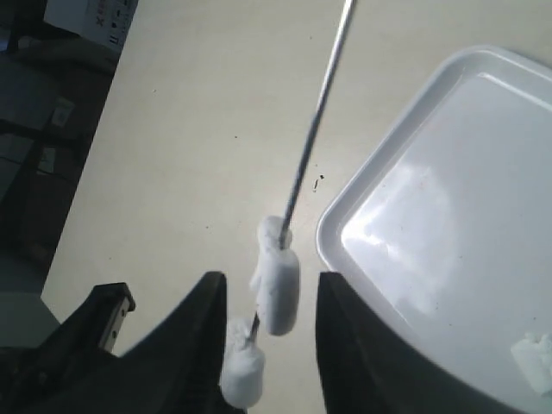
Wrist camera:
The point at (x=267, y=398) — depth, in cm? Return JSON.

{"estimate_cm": 35.1}

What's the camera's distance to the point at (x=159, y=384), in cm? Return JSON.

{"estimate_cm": 6.5}

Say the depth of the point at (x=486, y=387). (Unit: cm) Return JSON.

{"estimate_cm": 24.2}

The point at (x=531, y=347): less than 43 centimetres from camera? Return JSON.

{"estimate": true}

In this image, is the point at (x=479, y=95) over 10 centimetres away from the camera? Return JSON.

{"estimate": true}

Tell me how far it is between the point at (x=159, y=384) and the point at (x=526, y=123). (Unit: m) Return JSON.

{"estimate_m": 0.270}

